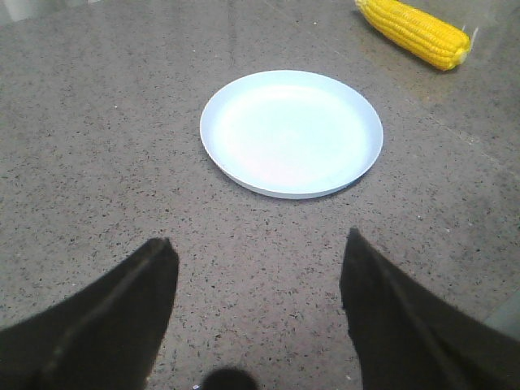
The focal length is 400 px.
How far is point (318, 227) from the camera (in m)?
0.34
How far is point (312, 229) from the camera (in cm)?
33.8
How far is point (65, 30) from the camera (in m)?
0.55
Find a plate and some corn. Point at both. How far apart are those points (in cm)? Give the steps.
Plate: pixel (292, 131), depth ≈ 41.6 cm
Corn: pixel (415, 31), depth ≈ 49.9 cm
Difference in the image plane ≈ 20.8 cm
Depth difference = 49.9 - 41.6 = 8.3 cm
Distance = √(difference in the image plane² + depth difference²) = √(20.8² + 8.3²) = 22.4 cm
